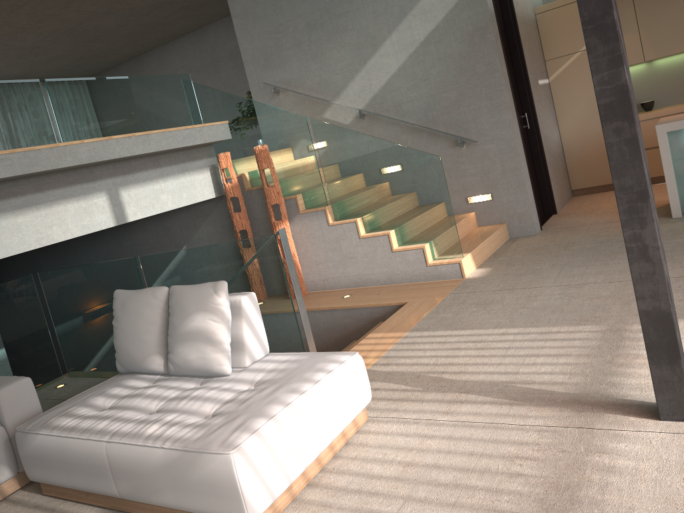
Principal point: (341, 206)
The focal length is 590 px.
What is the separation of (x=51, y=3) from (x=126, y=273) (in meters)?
5.53

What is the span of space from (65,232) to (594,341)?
13.5 ft

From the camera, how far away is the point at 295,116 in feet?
19.6

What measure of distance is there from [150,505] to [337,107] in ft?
17.5

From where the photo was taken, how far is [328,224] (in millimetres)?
5953

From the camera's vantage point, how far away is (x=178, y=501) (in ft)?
7.97

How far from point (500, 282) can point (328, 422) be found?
2639mm

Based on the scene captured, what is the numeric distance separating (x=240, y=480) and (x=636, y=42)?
7324 millimetres

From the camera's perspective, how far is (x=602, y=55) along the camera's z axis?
2263mm

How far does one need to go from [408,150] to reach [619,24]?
3185mm

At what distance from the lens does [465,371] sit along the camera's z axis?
337cm

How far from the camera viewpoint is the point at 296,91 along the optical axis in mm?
7416

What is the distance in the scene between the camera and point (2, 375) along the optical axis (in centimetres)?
484

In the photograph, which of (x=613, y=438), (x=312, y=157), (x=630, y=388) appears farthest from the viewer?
(x=312, y=157)

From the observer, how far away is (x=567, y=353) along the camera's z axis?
10.8ft

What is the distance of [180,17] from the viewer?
34.4ft

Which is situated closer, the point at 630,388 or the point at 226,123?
the point at 630,388

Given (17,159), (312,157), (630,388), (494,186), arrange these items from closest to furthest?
(630,388) < (17,159) < (312,157) < (494,186)

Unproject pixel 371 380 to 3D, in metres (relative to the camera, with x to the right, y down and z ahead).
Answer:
(0.18, 1.05, 3.57)

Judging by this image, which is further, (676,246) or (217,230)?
(217,230)

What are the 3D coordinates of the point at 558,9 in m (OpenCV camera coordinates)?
(2.80, -2.54, 7.61)

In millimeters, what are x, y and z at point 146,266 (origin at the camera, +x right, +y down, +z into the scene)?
(-1451, 440, 4382)
